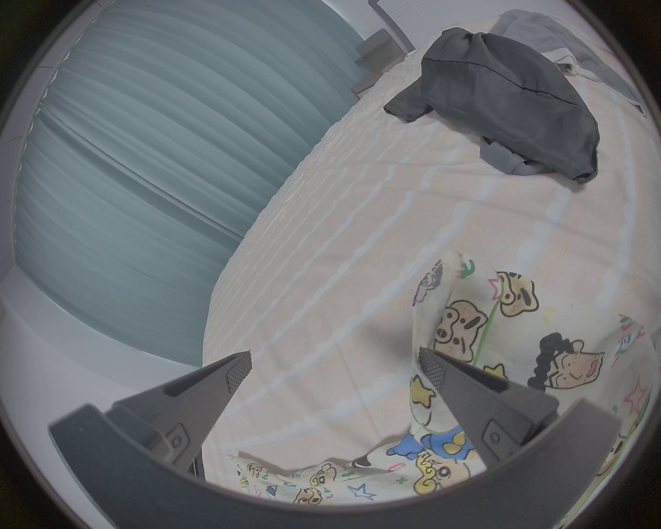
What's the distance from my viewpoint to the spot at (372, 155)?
Approximately 33.9 cm.
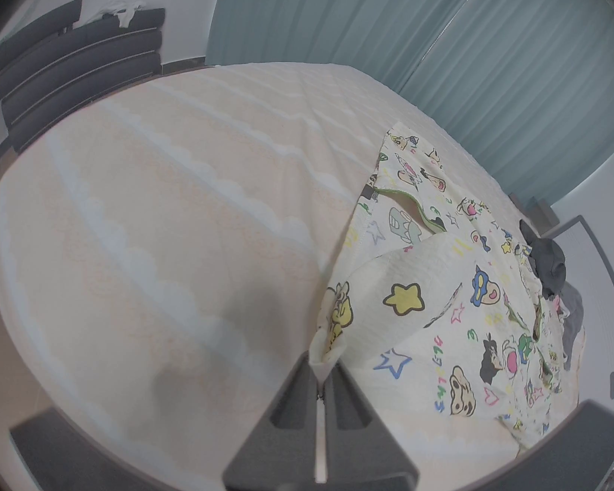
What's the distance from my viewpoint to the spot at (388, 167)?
Approximately 22.9 cm.
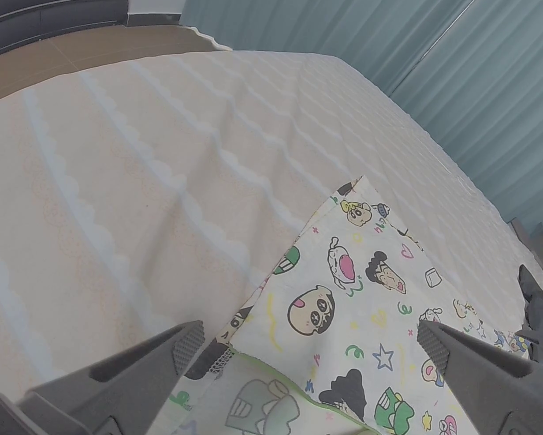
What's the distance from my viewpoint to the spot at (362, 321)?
Approximately 19.2 cm.
